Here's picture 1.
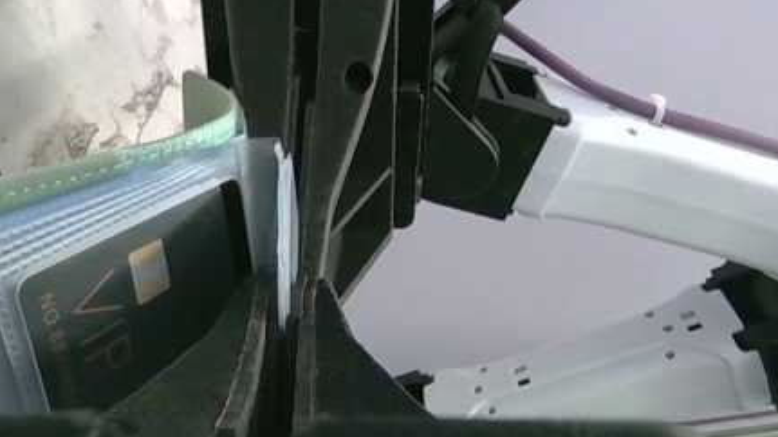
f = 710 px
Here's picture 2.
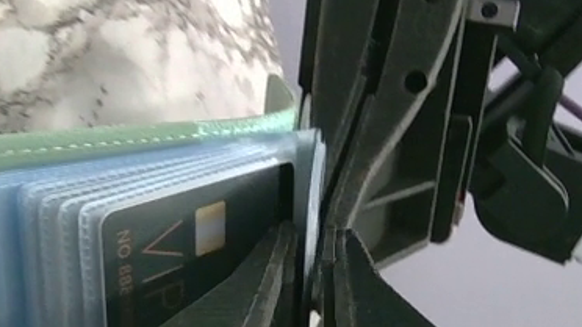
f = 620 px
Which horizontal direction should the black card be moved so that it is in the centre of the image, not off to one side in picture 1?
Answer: right
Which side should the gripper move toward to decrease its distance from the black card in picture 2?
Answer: left
